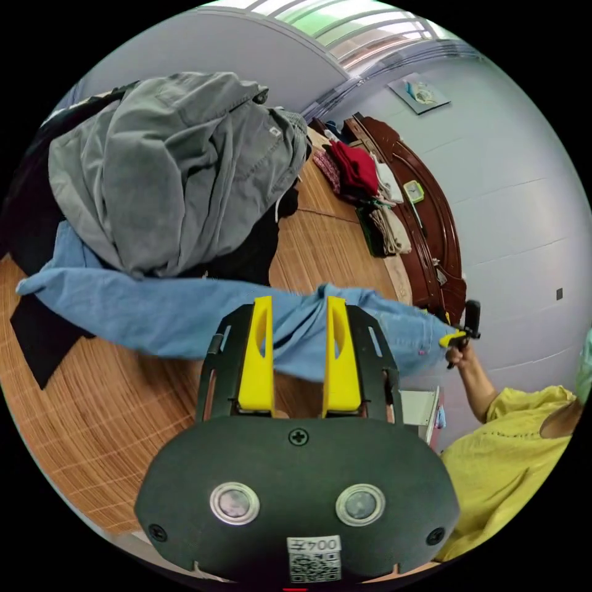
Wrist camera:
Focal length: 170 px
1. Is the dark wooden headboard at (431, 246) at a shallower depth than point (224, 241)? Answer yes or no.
no
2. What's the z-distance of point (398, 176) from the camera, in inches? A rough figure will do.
44 inches
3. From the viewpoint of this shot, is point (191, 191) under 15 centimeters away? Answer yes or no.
no
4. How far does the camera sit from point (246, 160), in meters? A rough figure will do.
0.27 meters
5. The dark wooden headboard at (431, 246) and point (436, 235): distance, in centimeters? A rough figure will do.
11 centimeters
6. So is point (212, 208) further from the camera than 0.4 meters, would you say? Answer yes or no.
no
